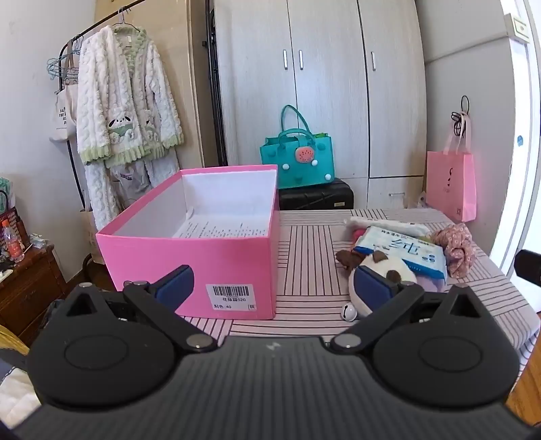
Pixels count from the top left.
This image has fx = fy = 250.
### So which is further, pixel (423, 99) or pixel (113, 31)?
Pixel (423, 99).

### For this image, is pixel (137, 176) less than 300 centimetres away from the camera? Answer yes or no.
Yes.

### Tell me the distance from the viewpoint to pixel (315, 262).
35.5 centimetres.

### depth from camera for pixel (303, 152)
95.5 centimetres.

### Depth comparison between pixel (443, 345) and pixel (451, 80): which is farther?
Pixel (451, 80).

### Please estimate how far pixel (451, 80) lies from pixel (443, 345).
121.6 centimetres.

